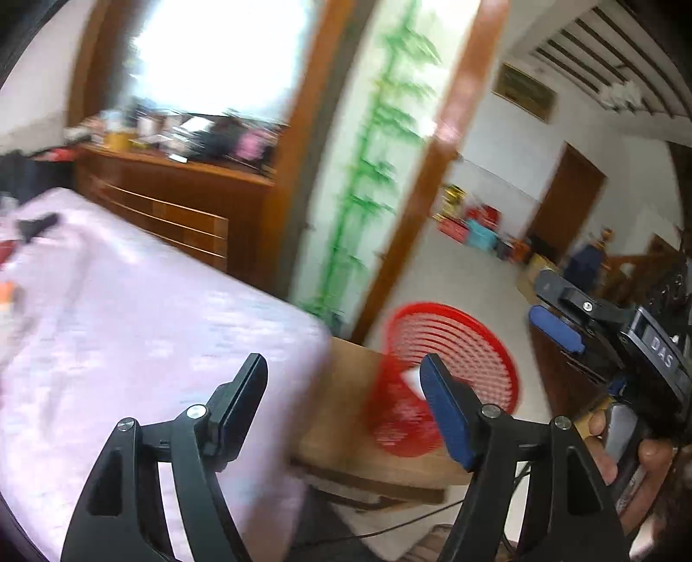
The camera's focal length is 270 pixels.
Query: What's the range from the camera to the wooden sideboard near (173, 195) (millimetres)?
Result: 528 mm
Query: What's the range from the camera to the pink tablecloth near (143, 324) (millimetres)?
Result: 251 mm
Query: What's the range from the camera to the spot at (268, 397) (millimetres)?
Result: 244 mm
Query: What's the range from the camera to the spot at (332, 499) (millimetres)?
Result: 619 mm
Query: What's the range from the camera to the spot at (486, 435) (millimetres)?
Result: 64 mm
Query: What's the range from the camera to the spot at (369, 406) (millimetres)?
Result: 386 mm
